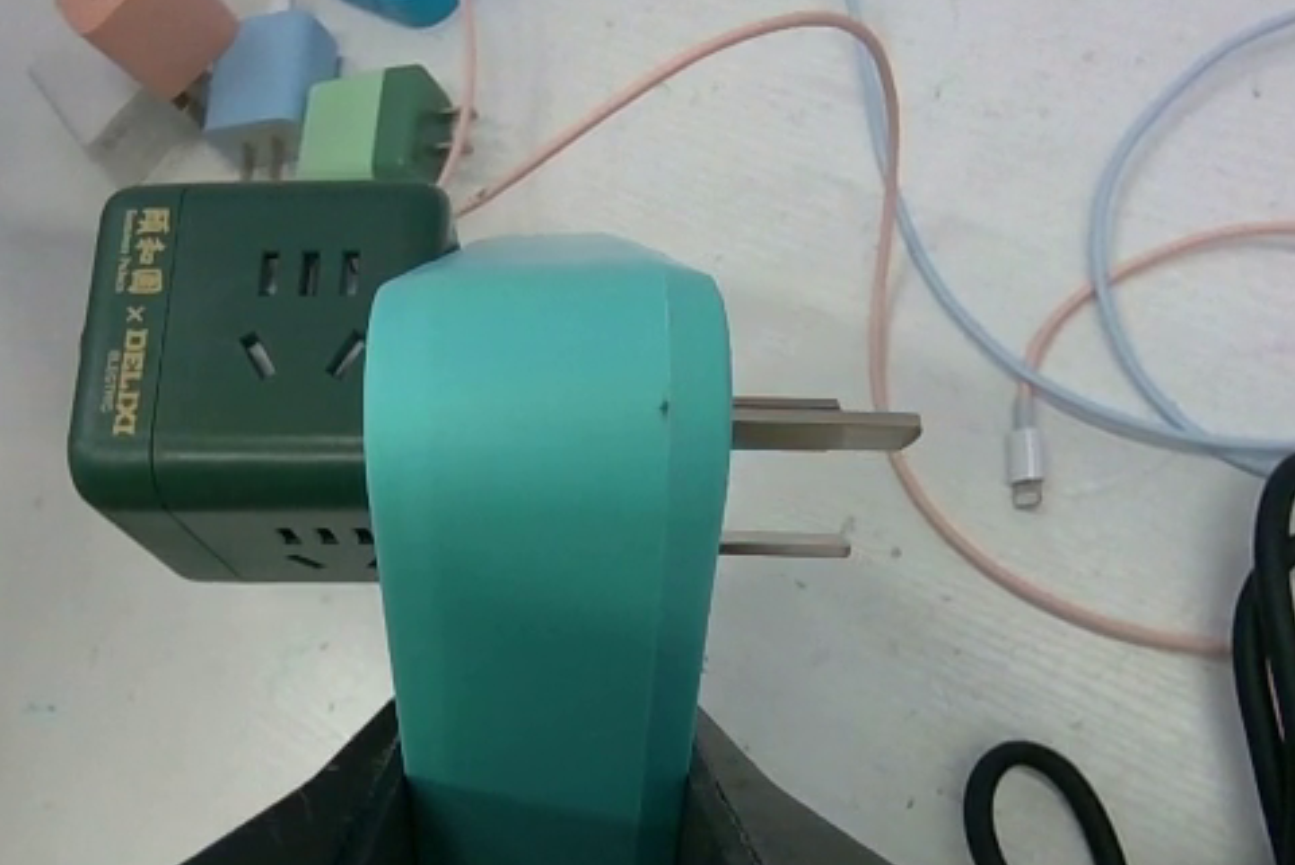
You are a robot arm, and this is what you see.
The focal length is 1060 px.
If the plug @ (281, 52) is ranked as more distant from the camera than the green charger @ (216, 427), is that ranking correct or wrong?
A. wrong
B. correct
B.
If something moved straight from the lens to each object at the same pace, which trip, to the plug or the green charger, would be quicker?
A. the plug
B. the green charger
B.
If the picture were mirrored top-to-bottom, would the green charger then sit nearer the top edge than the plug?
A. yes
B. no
A.
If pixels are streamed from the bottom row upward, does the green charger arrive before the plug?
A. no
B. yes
B.
